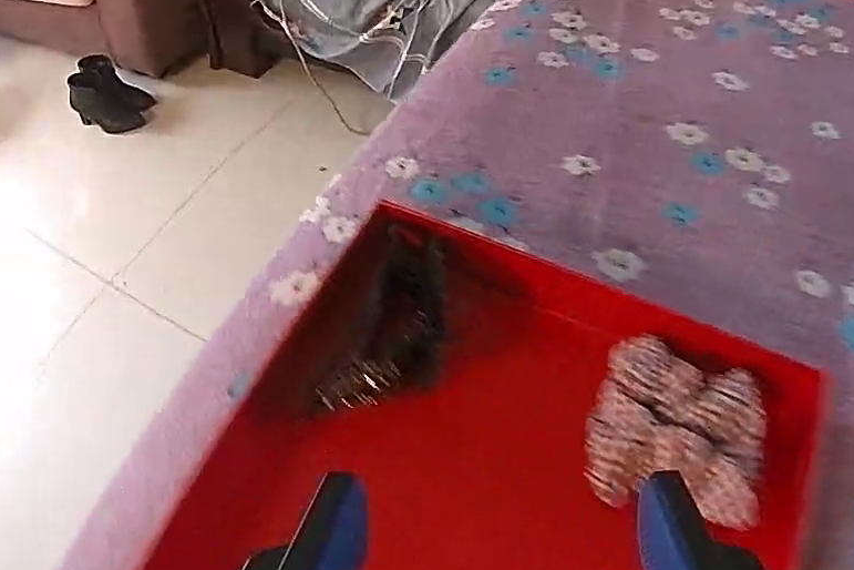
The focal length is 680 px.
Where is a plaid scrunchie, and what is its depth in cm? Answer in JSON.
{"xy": [677, 431], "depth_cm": 27.8}
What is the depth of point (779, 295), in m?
0.365
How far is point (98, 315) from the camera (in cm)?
124.0
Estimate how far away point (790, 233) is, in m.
0.394
